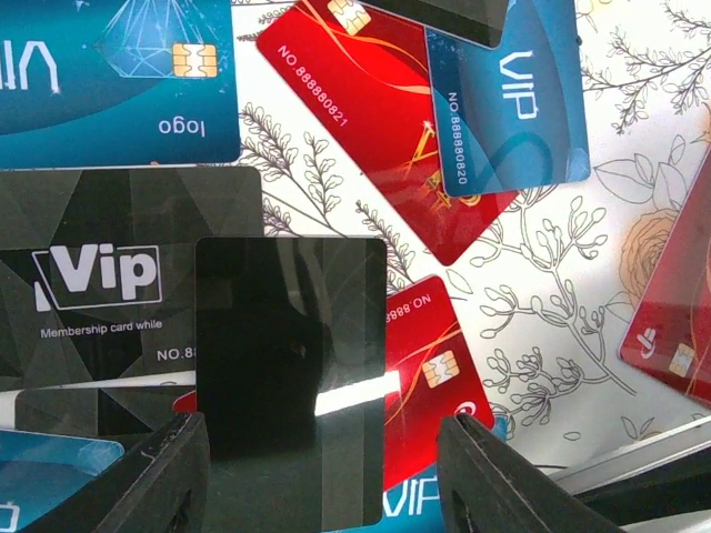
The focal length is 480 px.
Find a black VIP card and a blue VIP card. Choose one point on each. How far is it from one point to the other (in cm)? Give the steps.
Black VIP card: at (48, 254), depth ≈ 11.9 cm
Blue VIP card: at (4, 83), depth ≈ 11.4 cm
Gap in the image plane ≈ 4.2 cm
Depth gap = 11.9 - 11.4 = 0.5 cm
Distance = sqrt(gap in the image plane^2 + depth gap^2) = sqrt(4.2^2 + 0.5^2) = 4.2 cm
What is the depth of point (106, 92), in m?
0.120
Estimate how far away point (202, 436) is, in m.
0.092
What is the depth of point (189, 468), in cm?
8.4
